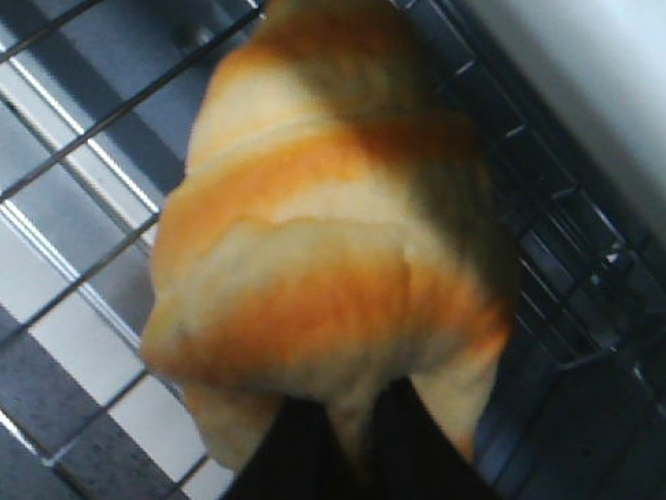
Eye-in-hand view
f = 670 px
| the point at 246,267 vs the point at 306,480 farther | The point at 246,267 |
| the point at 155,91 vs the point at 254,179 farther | The point at 155,91 |
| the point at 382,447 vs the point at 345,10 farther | The point at 345,10 |
